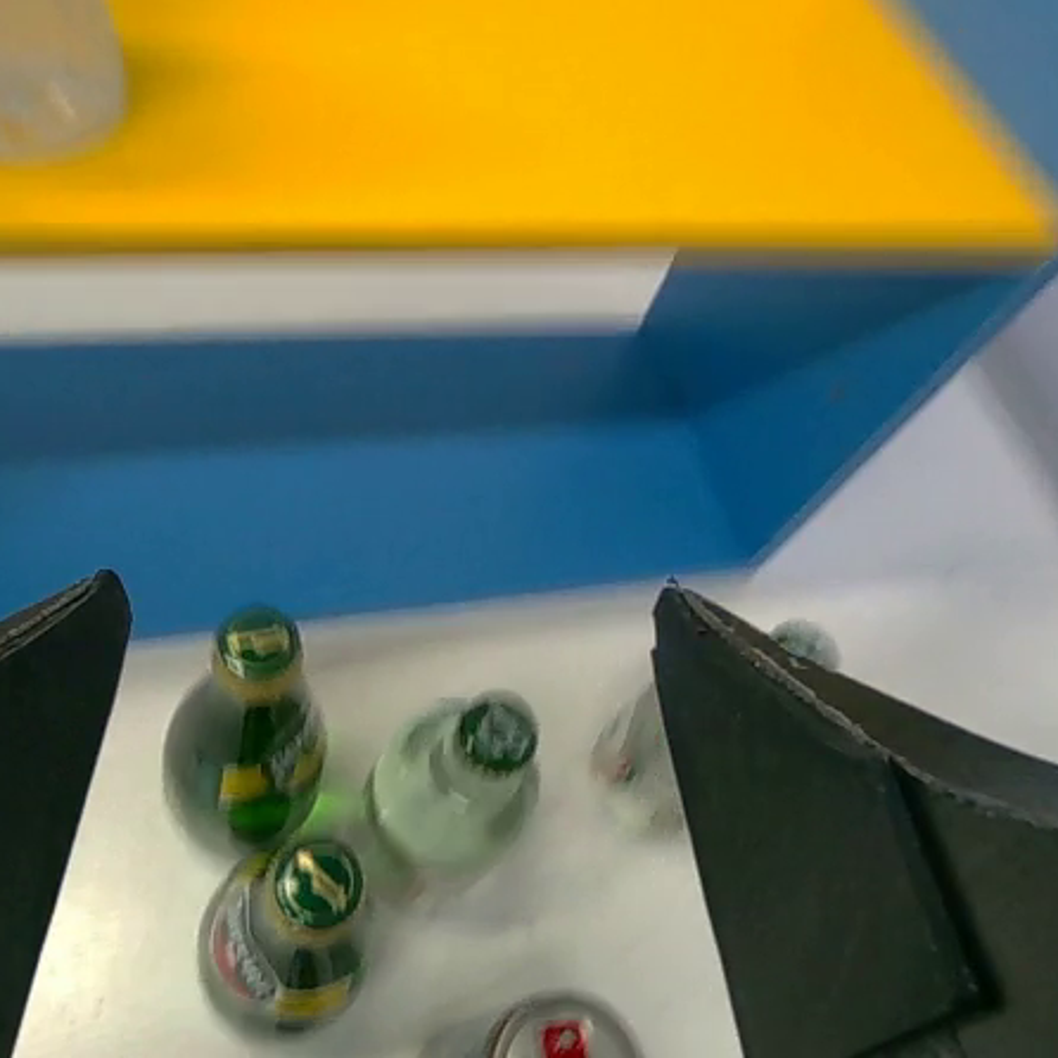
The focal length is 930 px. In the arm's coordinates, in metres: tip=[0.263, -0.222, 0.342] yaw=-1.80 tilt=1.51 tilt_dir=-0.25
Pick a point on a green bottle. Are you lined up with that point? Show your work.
Green bottle: pixel (281, 928)
Spot straight below the gripper: (276, 859)
Offset right in the picture ≈ 0.004 m
Offset up in the picture ≈ -0.017 m
Picture right, in the arm's axes = (cos(yaw), sin(yaw)) = (cos(-1.80), sin(-1.80)) = (-0.227, -0.974)
Picture up, in the arm's axes = (-sin(yaw), cos(yaw)) = (0.974, -0.227)
Move = offset right × picture right + offset up × picture up = 0.004 × (-0.227, -0.974) + (-0.017) × (0.974, -0.227) = (-0.017, 0.000) m
New position = tip + move = (0.263, -0.222) + (-0.017, 0.000) = (0.246, -0.222) m
Length of the move = √((-0.017)² + 0.000²) = 0.017 m
Lined up (within 0.02 m)? 0.017 < 0.02, so yes
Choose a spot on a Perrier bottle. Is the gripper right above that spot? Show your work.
Perrier bottle: pixel (245, 748)
Spot straight below the gripper: (276, 859)
Offset right in the picture ≈ -0.012 m
Offset up in the picture ≈ 0.044 m
Picture right, in the arm's axes = (cos(yaw), sin(yaw)) = (cos(-1.80), sin(-1.80)) = (-0.227, -0.974)
Picture up, in the arm's axes = (-sin(yaw), cos(yaw)) = (0.974, -0.227)
Move = offset right × picture right + offset up × picture up = -0.012 × (-0.227, -0.974) + 0.044 × (0.974, -0.227) = (0.046, 0.002) m
New position = tip + move = (0.263, -0.222) + (0.046, 0.002) = (0.309, -0.220) m
Length of the move = √(0.046² + 0.002²) = 0.046 m
Lined up (within 0.02 m)? 0.046 ≥ 0.02, so no
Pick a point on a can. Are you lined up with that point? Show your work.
Can: pixel (556, 1023)
Spot straight below the gripper: (276, 859)
Offset right in the picture ≈ 0.097 m
Offset up in the picture ≈ -0.037 m
Picture right, in the arm's axes = (cos(yaw), sin(yaw)) = (cos(-1.80), sin(-1.80)) = (-0.227, -0.974)
Picture up, in the arm's axes = (-sin(yaw), cos(yaw)) = (0.974, -0.227)
Move = offset right × picture right + offset up × picture up = 0.097 × (-0.227, -0.974) + (-0.037) × (0.974, -0.227) = (-0.058, -0.086) m
New position = tip + move = (0.263, -0.222) + (-0.058, -0.086) = (0.205, -0.308) m
Length of the move = √((-0.058)² + (-0.086)²) = 0.104 m
Lined up (within 0.02 m)? 0.104 ≥ 0.02, so no
